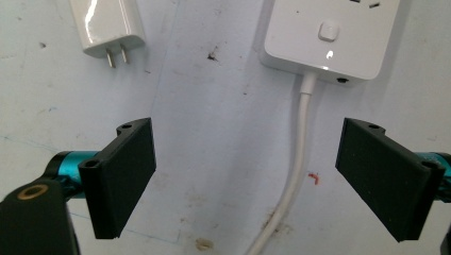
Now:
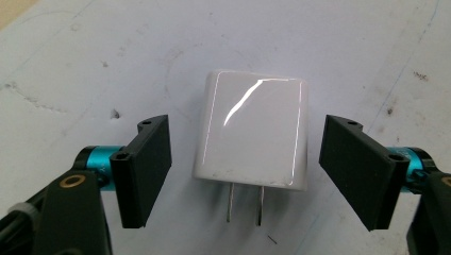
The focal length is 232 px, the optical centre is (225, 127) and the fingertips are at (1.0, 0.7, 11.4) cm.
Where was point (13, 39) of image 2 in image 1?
out of view
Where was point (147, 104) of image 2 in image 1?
[56, 31]
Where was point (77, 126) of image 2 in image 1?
[27, 61]
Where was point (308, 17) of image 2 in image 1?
out of view
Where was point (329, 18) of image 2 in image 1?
out of view
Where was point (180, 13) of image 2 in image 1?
out of view
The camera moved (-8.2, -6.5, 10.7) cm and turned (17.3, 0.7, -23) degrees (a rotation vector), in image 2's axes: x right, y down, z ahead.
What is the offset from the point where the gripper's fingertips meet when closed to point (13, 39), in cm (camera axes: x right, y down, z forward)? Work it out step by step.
In image 1: out of view, so can't triangulate
Estimated depth ≈ 13.8 cm
Right of the camera ≈ -12.8 cm
Down from the camera ≈ -5.3 cm
Offset = (right, down, depth) - fingertips = (-12.8, -5.3, 13.8) - (1.0, 0.7, 11.4) = (-13.8, -6.0, 2.4) cm
Between the fingers? no
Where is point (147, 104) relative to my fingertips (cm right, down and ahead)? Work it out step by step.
In image 1: (56, 31)
Lens distortion: small
With the camera's turn undone = (56, 31) rotated by (-17.3, -0.7, 23) degrees = (103, 52)
Parallax in y = 52 - 104 = -52 px
Pixels from centre = 52 - 127 = -75 px
Depth = (focal length × move down - pixels from centre × move ahead) / parallax = (232 × (-6.5) - (-75) × 10.7) / (-52) = (-1508 - (-802.5)) / (-52) = -705.5 / (-52) = 13.6 cm
Right of the camera = (x - centre x) × depth / focal length = (147 - 225) × 13.6 / 232 = -4.6 cm
Down from the camera = (y - centre y) × depth / focal length = (104 - 127) × 13.6 / 232 = -1.3 cm
Offset = (right, down, depth) - fingertips = (-4.6, -1.3, 13.6) - (1.0, 0.7, 11.4) = (-5.6, -2.0, 2.2) cm
Between the fingers? no
